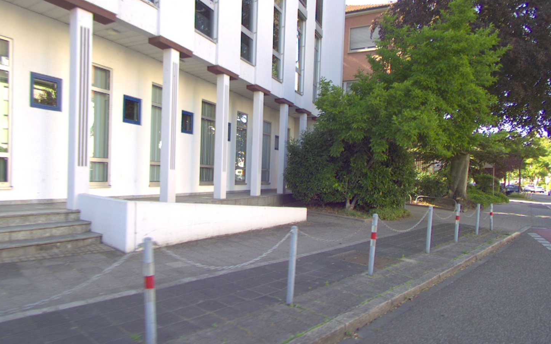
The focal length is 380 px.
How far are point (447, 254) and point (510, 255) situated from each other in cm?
192

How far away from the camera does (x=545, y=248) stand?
9778 millimetres

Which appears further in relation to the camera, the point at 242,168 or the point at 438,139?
the point at 242,168

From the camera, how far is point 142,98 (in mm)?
9638

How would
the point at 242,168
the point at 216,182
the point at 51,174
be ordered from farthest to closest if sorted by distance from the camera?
the point at 242,168, the point at 216,182, the point at 51,174

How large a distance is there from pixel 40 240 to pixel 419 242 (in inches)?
302

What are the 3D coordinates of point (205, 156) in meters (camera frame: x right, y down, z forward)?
(-2.38, -0.51, 12.68)

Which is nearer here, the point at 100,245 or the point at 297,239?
the point at 100,245

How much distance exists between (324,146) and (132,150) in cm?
665

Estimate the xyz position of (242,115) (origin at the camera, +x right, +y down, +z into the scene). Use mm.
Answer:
(-1328, -2158, 15022)

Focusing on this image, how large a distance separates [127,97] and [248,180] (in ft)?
22.8

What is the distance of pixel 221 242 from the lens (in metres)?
7.17

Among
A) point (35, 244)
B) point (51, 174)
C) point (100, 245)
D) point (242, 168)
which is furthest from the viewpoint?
point (242, 168)

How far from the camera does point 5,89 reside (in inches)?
265

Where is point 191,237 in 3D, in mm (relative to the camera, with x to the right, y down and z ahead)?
(-1595, 1189, 6992)

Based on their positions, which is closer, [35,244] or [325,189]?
[35,244]

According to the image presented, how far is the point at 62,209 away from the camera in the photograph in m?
6.39

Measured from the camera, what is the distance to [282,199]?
48.2 feet

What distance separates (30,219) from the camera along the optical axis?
18.6ft

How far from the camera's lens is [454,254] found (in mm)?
7897

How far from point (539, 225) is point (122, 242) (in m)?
15.9

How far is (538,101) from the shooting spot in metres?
16.4

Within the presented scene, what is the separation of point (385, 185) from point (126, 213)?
32.3ft
